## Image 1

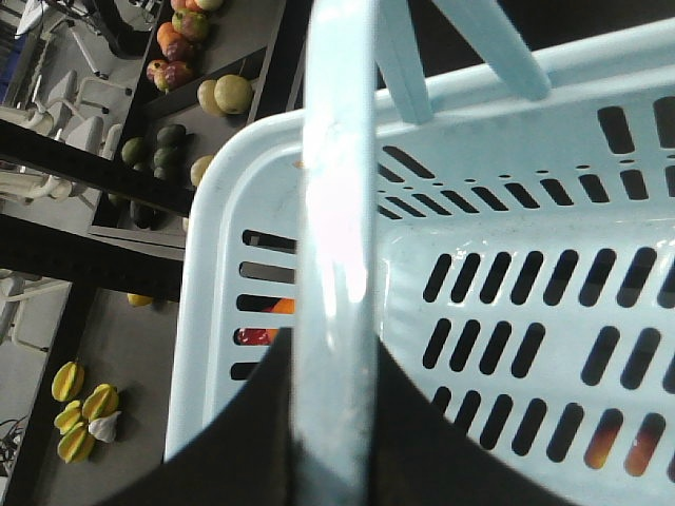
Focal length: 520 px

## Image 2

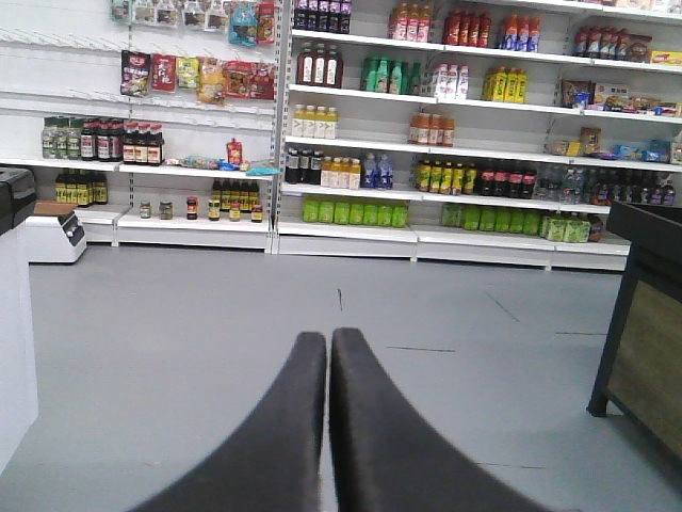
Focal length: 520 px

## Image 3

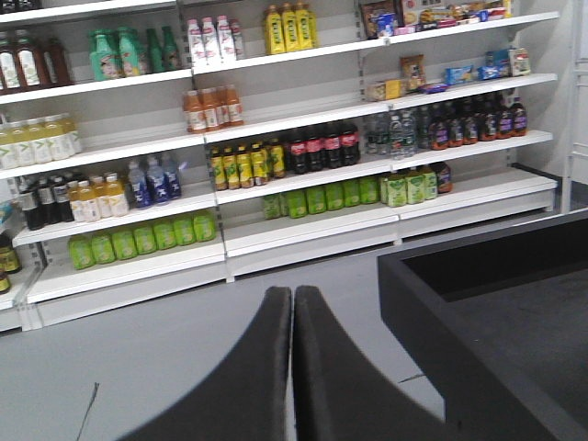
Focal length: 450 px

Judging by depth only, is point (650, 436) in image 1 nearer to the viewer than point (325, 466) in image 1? No.
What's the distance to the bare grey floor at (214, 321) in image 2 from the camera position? About 233.6 centimeters.
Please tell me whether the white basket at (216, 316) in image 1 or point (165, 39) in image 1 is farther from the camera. Point (165, 39) in image 1.
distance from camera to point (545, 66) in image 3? About 252.1 centimeters.
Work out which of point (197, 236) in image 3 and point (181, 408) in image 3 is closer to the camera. Point (181, 408) in image 3.
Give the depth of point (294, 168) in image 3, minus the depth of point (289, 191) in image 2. -82.9 centimeters.
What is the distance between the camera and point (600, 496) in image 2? About 145.4 centimeters.
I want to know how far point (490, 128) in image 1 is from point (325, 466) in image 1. About 16.2 centimeters.
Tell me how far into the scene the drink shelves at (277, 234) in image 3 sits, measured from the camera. About 232.2 centimeters.
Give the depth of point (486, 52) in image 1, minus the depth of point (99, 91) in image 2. -306.5 centimeters.
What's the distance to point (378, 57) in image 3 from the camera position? About 247.4 centimeters.
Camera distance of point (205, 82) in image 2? About 311.2 centimeters.
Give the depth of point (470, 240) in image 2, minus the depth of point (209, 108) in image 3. 121.2 centimeters.
